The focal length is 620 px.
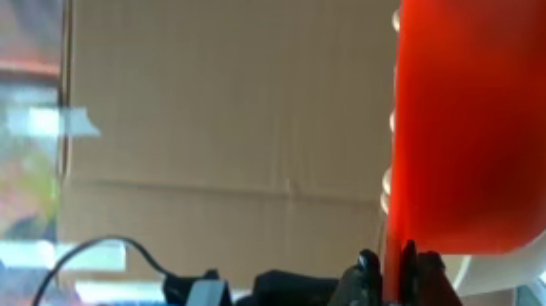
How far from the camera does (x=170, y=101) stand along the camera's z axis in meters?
1.158

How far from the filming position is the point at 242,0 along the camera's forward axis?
109.7 centimetres

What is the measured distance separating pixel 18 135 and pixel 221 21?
42.9 centimetres

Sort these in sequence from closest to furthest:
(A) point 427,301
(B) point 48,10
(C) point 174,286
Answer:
1. (A) point 427,301
2. (C) point 174,286
3. (B) point 48,10

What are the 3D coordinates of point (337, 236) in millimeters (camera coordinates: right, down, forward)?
(128, 159, 1199)

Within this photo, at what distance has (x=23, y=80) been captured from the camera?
3.875 ft

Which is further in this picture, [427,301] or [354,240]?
[354,240]

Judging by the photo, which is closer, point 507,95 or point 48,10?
point 507,95

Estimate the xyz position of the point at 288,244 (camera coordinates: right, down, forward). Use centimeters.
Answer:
(3.4, 17.2, 120.9)

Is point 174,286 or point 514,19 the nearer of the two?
point 514,19

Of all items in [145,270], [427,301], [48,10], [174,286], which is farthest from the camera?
[145,270]

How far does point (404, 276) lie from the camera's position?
9.0cm

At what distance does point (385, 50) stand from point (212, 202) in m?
0.429

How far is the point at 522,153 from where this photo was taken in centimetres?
9.4

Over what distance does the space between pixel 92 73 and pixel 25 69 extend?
11.8 cm

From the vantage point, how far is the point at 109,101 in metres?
1.171

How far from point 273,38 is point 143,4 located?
0.765ft

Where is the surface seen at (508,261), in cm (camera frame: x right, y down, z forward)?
(11.4, 5.3, 29.0)

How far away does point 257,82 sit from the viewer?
1.131 metres

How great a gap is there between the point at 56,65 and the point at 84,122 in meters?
0.113

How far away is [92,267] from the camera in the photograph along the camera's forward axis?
1.256m

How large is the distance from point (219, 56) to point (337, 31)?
0.216 m

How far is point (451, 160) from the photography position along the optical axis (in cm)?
9.5
